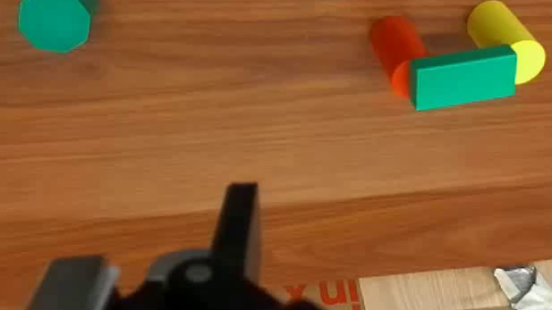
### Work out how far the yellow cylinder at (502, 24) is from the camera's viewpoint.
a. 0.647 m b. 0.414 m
b

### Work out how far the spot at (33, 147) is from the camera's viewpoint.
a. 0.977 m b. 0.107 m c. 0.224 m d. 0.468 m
d

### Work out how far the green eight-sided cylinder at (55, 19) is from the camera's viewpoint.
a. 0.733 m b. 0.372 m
b

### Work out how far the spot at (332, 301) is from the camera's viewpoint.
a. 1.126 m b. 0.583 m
b

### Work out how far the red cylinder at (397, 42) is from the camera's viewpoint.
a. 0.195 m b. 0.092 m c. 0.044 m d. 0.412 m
d

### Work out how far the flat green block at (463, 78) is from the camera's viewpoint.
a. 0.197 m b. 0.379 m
b

